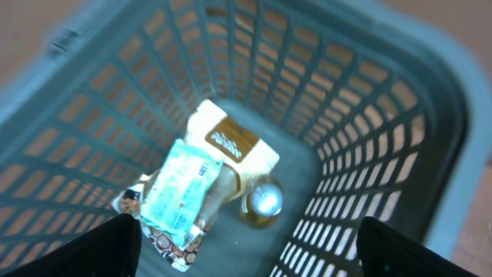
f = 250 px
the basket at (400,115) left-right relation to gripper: Right
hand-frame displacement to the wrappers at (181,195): Left 9 centimetres, then down 15 centimetres, then forward 20 centimetres
